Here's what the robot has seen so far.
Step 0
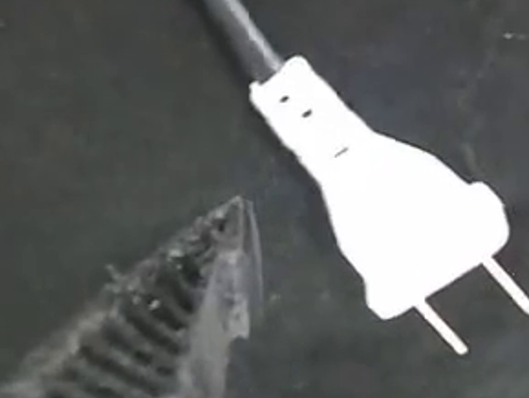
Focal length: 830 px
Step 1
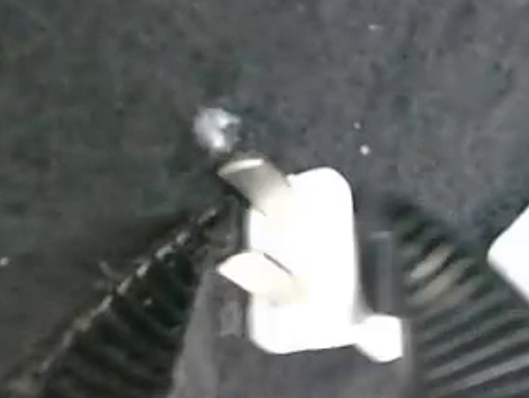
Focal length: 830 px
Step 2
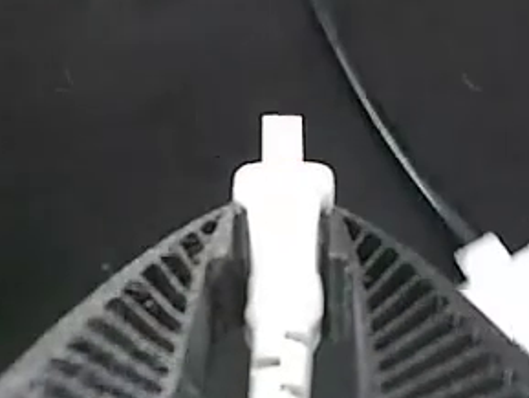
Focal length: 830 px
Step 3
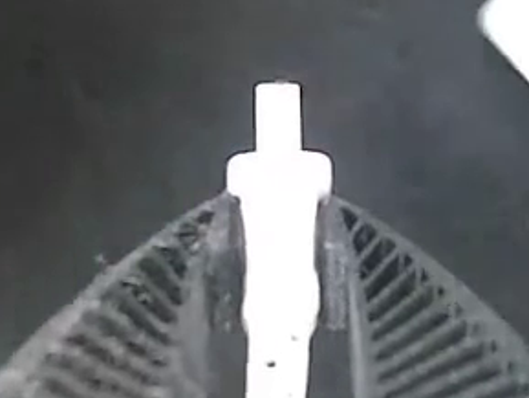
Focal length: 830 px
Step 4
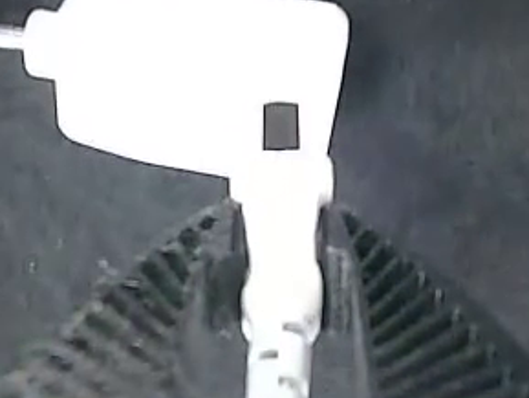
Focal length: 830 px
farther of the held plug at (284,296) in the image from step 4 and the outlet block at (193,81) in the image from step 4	The outlet block
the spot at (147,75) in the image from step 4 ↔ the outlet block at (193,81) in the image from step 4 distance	0.8 cm
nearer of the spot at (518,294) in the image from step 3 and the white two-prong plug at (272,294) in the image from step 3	The white two-prong plug at (272,294) in the image from step 3
